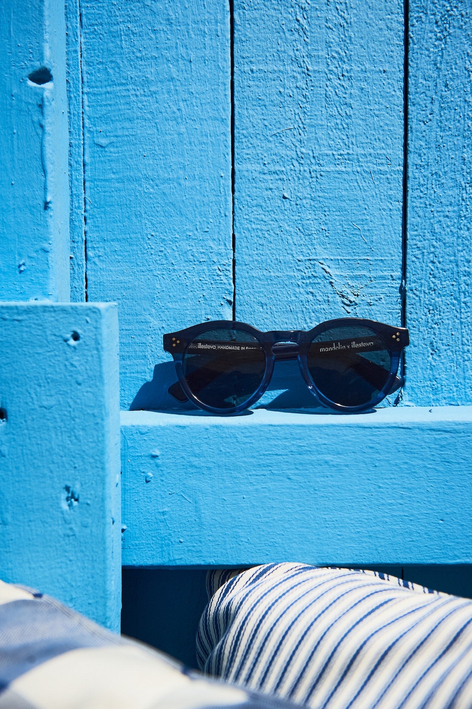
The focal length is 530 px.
<question>How far is the surface at column 361, row 504 from me, looking through this camera? In m, please. Leave out the unit.</question>
<answer>0.283</answer>
<question>What is the depth value of the surface at column 396, row 297? In m, please. Leave out the unit.</question>
<answer>0.324</answer>
<question>depth from camera for the round sunglasses at pixel column 254, row 353
In m, please. Leave out the unit.</question>
<answer>0.306</answer>
<question>From where this photo was taken, how far away is the surface at column 287, row 317? In m, please. Leave out the unit.</question>
<answer>0.323</answer>
<question>Tell me how far into the scene the dark tinted lens at pixel column 224, row 367 sits, measured from the camera. In m, please. Leave out the unit.</question>
<answer>0.307</answer>
<question>Is the camera more than 0.4 meters away from the surface at column 350, row 446? Yes or no?</question>
<answer>no</answer>
<question>How far from the dark tinted lens at pixel column 224, row 367 is the round sunglasses at pixel column 254, row 353? In m, please. Leave out the unit.</question>
<answer>0.019</answer>
